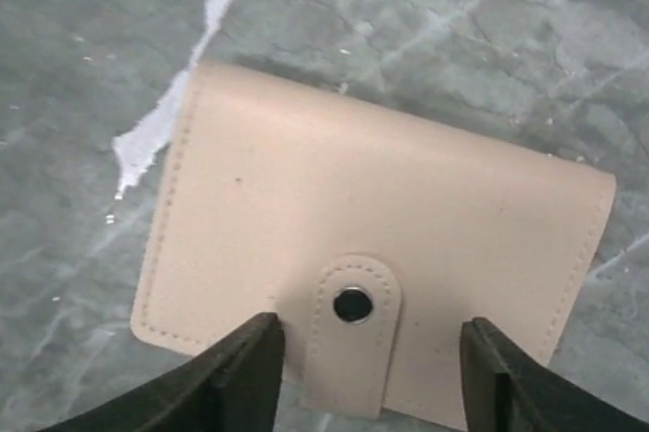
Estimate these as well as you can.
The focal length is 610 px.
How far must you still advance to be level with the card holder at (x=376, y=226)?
roughly 1.6 cm
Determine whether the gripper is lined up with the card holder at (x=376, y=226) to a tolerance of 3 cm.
yep
